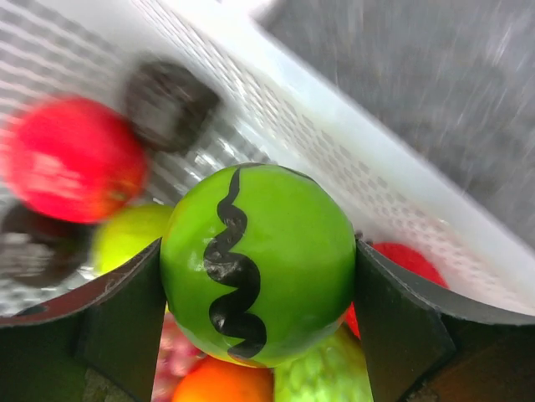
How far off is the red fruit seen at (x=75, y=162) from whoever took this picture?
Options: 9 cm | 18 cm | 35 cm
18 cm
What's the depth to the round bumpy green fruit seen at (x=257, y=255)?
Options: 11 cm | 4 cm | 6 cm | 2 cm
11 cm
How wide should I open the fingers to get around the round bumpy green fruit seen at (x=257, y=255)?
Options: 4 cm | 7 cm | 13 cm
7 cm
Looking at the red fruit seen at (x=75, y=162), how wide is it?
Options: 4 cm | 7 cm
7 cm
